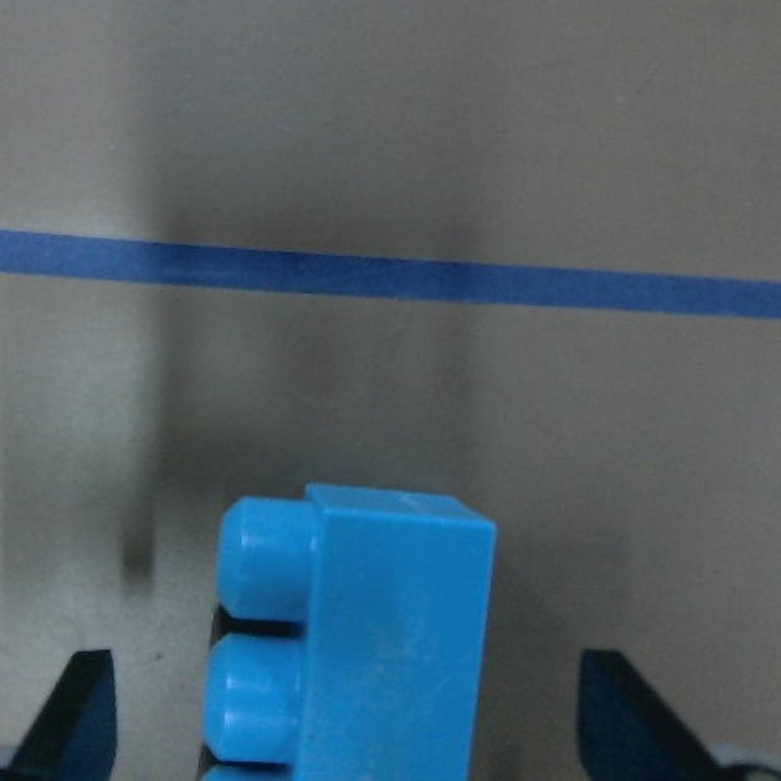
To center the blue block on the tool axis, the gripper moves 0.5 centimeters right and 1.9 centimeters up.
